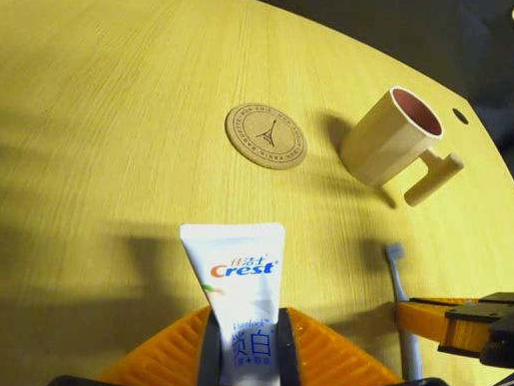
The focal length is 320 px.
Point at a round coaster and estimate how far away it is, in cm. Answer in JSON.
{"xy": [266, 135], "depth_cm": 31.1}
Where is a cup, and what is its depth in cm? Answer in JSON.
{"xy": [395, 135], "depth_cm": 28.4}
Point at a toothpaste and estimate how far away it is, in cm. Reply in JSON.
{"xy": [234, 251], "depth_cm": 11.1}
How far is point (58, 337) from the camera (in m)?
0.141
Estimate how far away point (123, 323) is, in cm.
16.5
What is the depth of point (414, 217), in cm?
33.9
